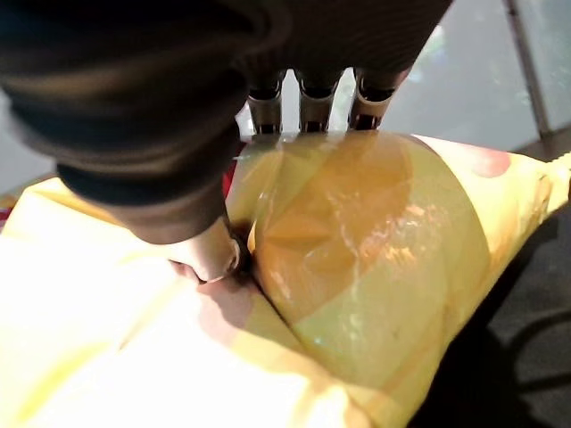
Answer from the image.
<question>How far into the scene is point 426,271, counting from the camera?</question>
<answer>3.9 in from the camera.</answer>
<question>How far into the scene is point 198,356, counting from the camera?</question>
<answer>3.8 in from the camera.</answer>
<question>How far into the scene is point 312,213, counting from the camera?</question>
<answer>4.1 in from the camera.</answer>
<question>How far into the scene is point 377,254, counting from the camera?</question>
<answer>3.9 in from the camera.</answer>
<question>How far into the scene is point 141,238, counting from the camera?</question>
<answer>3.0 in from the camera.</answer>
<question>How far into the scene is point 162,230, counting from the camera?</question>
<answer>2.9 in from the camera.</answer>
